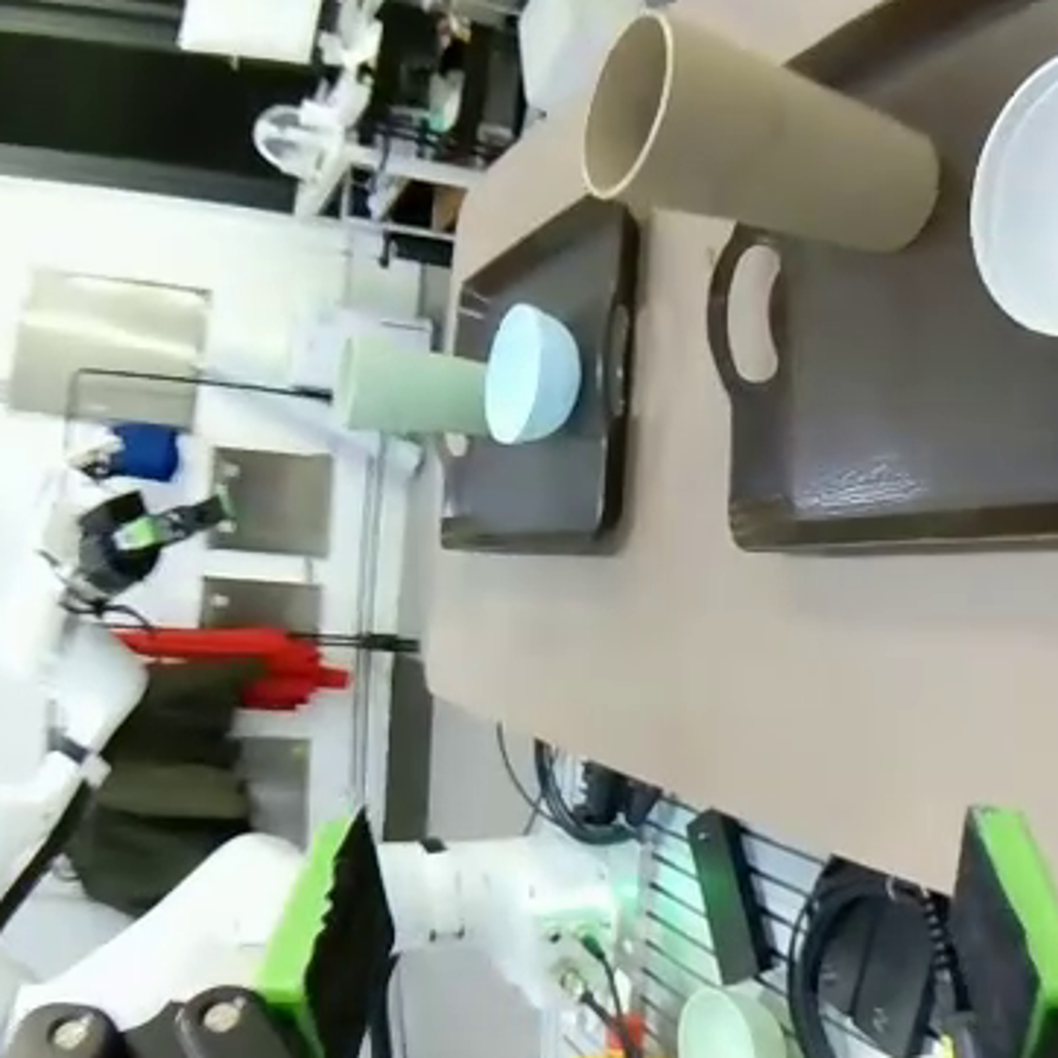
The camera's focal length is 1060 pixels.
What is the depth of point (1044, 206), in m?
0.402
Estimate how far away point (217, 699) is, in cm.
394.6
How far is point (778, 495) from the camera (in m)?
0.600
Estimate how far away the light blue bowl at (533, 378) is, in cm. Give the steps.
True size ≈ 10.4 cm
Edges: (533, 308), (533, 439)
Apparent size = 439 - 308 = 131 px
Depth = focal length · true size / apparent size = 1060 · 10.4 / 131 = 84.2 cm
